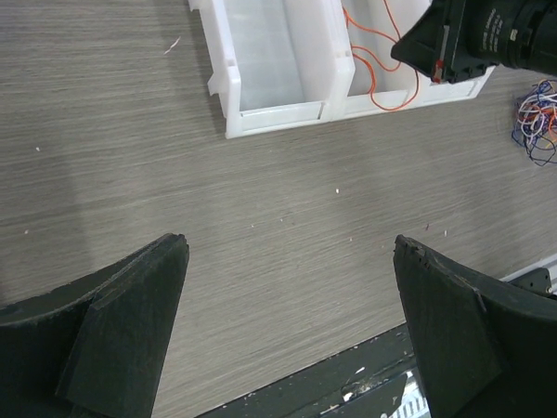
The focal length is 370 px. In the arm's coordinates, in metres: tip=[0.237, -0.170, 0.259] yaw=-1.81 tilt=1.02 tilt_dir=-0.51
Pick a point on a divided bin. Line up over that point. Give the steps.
Divided bin: pixel (279, 38)
Going straight down, the gripper lands at: (192, 235)
Offset right in the picture ≈ 0.088 m
Offset up in the picture ≈ 0.224 m
Picture right, in the arm's axes = (cos(yaw), sin(yaw)) = (cos(-1.81), sin(-1.81)) = (-0.237, -0.972)
Picture up, in the arm's axes = (-sin(yaw), cos(yaw)) = (0.972, -0.237)
Move = offset right × picture right + offset up × picture up = 0.088 × (-0.237, -0.972) + 0.224 × (0.972, -0.237) = (0.197, -0.139) m
New position = tip + move = (0.237, -0.170) + (0.197, -0.139) = (0.434, -0.309) m
Distance to move = √(0.197² + (-0.139)²) = 0.241 m
Lined up before moving (within 0.02 m)? 0.241 ≥ 0.02, so no
